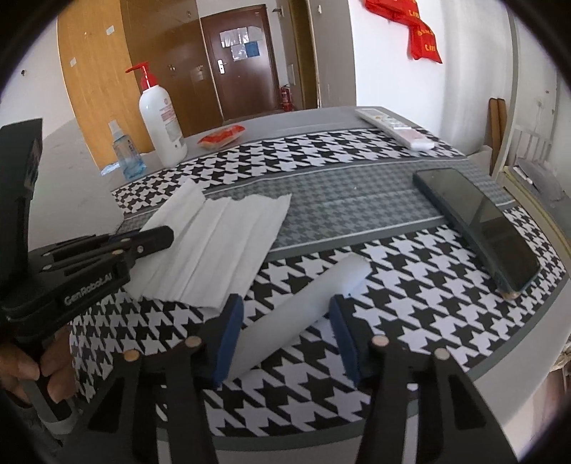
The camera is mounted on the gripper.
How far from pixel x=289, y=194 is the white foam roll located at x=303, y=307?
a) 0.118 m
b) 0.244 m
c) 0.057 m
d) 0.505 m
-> a)
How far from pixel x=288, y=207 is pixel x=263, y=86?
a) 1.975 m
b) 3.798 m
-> b)
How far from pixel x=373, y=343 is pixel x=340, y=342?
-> 0.021 m.
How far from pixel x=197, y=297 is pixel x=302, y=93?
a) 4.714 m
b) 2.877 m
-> b)
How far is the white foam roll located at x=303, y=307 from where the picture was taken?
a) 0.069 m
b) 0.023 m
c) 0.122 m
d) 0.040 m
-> c)
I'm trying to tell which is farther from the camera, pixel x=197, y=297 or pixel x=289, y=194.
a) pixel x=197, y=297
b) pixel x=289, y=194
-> b)
